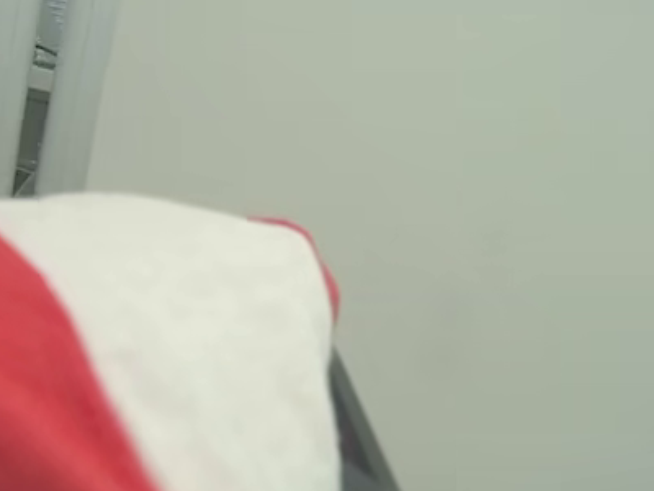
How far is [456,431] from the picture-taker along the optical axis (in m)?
0.754

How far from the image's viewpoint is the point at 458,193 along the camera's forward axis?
2.361ft

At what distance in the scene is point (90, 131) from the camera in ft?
1.891

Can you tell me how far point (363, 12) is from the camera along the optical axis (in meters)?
0.657

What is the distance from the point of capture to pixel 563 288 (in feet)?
2.579

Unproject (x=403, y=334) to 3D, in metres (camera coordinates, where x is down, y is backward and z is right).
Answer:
(0.080, -0.714, 0.067)

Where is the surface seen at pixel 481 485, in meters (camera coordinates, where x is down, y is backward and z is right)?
(0.231, -0.775, 0.148)

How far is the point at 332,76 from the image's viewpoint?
65.2 centimetres

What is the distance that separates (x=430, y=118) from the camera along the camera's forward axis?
697 mm

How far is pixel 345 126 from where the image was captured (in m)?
0.663

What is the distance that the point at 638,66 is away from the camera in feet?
2.590

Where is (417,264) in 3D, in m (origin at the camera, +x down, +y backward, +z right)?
(0.018, -0.711, 0.079)
